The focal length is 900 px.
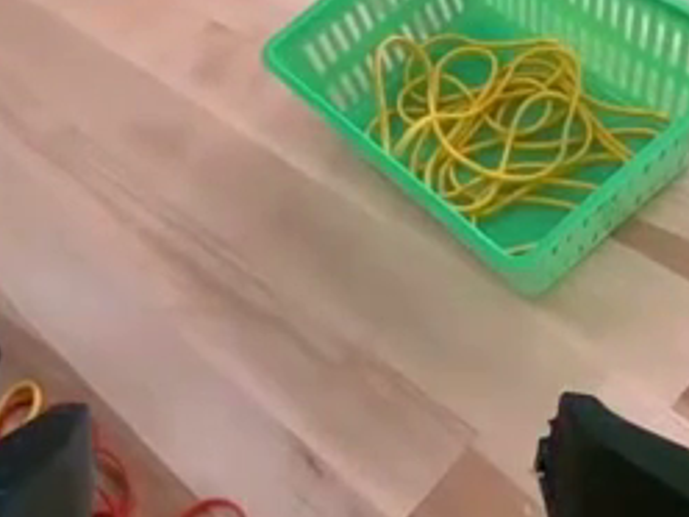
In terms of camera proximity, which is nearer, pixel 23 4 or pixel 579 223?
pixel 579 223

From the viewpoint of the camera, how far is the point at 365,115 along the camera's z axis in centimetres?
40.8

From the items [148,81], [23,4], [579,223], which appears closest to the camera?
[579,223]

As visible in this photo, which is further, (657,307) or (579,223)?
(657,307)

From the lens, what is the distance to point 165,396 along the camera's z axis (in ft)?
1.23

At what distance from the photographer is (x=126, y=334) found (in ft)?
1.29

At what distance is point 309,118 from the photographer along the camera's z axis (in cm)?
42.6

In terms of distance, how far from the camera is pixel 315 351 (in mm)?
366

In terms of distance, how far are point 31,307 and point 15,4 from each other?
0.726 feet

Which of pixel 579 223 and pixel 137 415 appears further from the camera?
pixel 137 415

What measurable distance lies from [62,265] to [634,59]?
0.875ft

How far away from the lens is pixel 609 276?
0.35 m

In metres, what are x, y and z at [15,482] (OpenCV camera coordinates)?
(-0.030, 0.020, 0.078)

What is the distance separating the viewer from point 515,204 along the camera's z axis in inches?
14.58

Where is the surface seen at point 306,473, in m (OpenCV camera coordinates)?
(-0.015, 0.082, 0.341)

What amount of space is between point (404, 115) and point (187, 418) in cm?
16.0

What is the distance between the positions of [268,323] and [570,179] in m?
0.14

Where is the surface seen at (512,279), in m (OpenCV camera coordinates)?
(0.059, 0.008, 0.334)

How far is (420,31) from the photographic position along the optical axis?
0.41 m

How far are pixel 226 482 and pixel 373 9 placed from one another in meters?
0.21

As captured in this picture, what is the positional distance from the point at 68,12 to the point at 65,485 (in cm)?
48.2

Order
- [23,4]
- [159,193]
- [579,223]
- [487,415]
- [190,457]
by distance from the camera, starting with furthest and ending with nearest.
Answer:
1. [23,4]
2. [159,193]
3. [190,457]
4. [487,415]
5. [579,223]

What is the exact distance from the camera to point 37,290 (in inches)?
16.62
